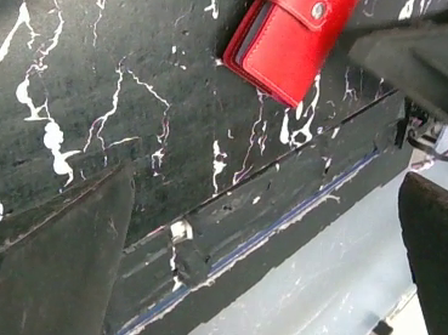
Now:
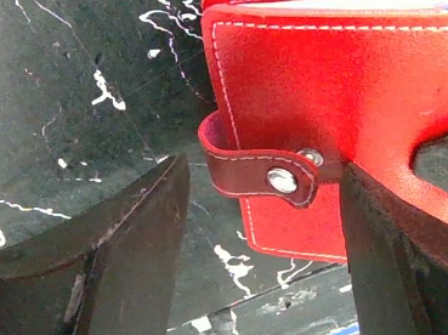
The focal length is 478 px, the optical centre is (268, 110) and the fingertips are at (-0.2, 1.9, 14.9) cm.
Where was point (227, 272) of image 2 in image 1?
[213, 167]
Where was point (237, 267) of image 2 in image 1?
[218, 164]
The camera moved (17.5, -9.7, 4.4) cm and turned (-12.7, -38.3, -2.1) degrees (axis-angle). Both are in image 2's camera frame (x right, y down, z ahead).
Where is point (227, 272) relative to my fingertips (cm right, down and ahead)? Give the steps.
Match in image 1: (213, 167)
Lens distortion: small
Without the rotation = (213, 167) rotated by (12.7, 38.3, 2.1) degrees = (565, 61)
Shift in x = 565 - 227 = 338 px
Pixels from centre = 565 - 268 = 297 px
Depth = (focal length × move right - pixels from centre × move ahead) / shift = (478 × 17.5 - 297 × 4.4) / 338 = (8365 - 1306.8) / 338 = 7058.2 / 338 = 20.9 cm
Right of the camera = (x - centre x) × depth / focal length = (227 - 268) × 20.9 / 478 = -1.8 cm
Down from the camera = (y - centre y) × depth / focal length = (272 - 110) × 20.9 / 478 = 7.1 cm
From the fingertips = (right, down, depth) - fingertips = (-1.8, 7.1, 20.9) - (-0.2, 1.9, 14.9) = (-1.6, 5.2, 6.0) cm
Between the fingers? no
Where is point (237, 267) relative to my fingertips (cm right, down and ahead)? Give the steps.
Match in image 1: (218, 164)
Lens distortion: small
Without the rotation = (218, 164) rotated by (12.7, 38.3, 2.1) degrees = (572, 58)
Shift in x = 572 - 237 = 335 px
Pixels from centre = 572 - 268 = 304 px
Depth = (focal length × move right - pixels from centre × move ahead) / shift = (478 × 17.5 - 304 × 4.4) / 335 = (8365 - 1337.6) / 335 = 7027.4 / 335 = 21.0 cm
Right of the camera = (x - centre x) × depth / focal length = (237 - 268) × 21.0 / 478 = -1.4 cm
Down from the camera = (y - centre y) × depth / focal length = (267 - 110) × 21.0 / 478 = 6.9 cm
From the fingertips = (right, down, depth) - fingertips = (-1.4, 6.9, 21.0) - (-0.2, 1.9, 14.9) = (-1.2, 5.0, 6.1) cm
Between the fingers? no
